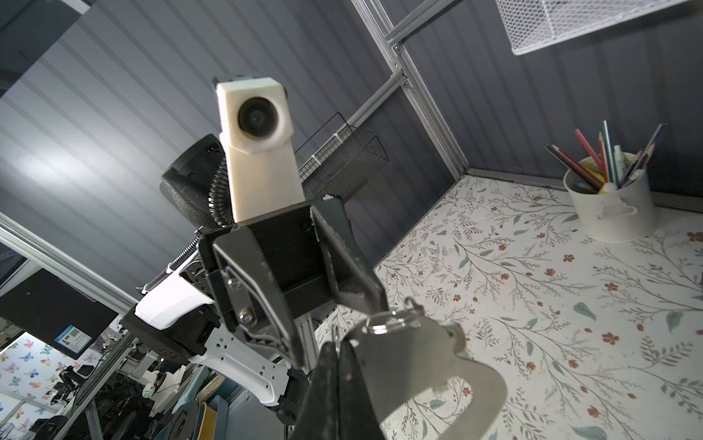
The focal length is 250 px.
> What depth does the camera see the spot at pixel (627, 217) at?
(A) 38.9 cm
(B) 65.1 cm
(A) 38.9 cm
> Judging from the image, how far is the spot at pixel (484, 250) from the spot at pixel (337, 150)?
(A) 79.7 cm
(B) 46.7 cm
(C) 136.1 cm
(B) 46.7 cm
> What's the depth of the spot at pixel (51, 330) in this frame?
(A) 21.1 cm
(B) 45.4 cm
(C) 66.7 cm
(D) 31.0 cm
(C) 66.7 cm
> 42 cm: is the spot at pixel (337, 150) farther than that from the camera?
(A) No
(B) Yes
(B) Yes
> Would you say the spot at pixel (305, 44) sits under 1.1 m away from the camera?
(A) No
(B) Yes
(B) Yes
